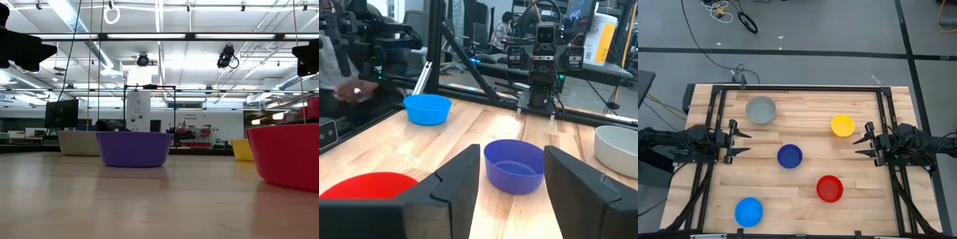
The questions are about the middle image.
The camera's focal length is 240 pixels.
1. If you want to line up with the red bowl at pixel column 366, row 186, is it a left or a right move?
left
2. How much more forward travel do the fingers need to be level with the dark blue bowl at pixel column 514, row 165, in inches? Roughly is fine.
~12 inches
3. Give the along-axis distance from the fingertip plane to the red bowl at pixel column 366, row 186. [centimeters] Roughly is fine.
~15 centimeters
